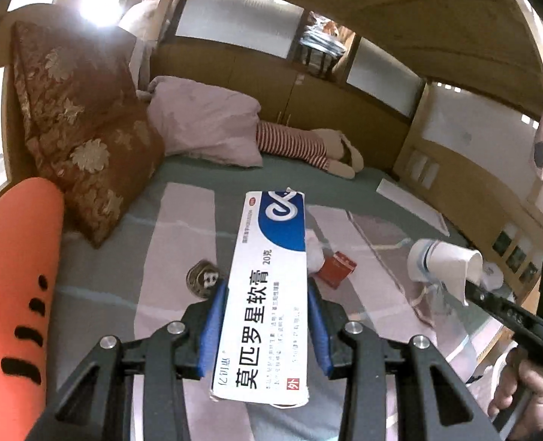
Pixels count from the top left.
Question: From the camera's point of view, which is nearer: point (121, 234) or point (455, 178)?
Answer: Point (121, 234) sits closer.

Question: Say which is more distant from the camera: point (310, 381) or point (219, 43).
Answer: It would be point (219, 43).

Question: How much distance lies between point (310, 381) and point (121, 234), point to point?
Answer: ~40.0 centimeters

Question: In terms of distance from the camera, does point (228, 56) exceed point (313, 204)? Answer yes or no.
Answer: yes

